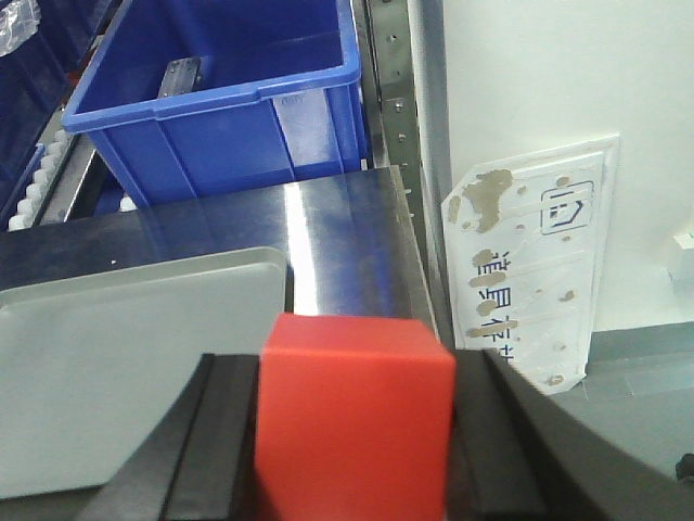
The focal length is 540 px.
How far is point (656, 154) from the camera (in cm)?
94.4
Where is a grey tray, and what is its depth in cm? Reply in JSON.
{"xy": [120, 347], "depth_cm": 51.0}
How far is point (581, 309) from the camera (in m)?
1.166
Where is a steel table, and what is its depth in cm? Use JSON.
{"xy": [337, 228], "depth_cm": 59.3}
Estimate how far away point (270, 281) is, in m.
0.543
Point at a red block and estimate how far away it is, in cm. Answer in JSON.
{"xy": [352, 407], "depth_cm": 9.0}
